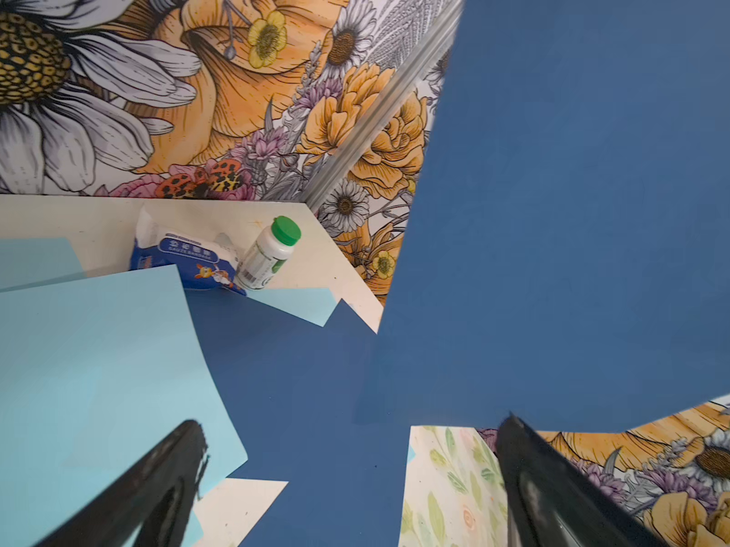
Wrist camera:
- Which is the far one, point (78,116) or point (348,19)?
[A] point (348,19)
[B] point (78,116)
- [A] point (348,19)
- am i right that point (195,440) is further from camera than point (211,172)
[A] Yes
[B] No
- [B] No
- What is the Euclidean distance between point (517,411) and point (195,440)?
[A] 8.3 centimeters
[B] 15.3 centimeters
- [B] 15.3 centimeters
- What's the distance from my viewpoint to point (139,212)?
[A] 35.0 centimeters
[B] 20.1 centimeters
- [A] 35.0 centimeters
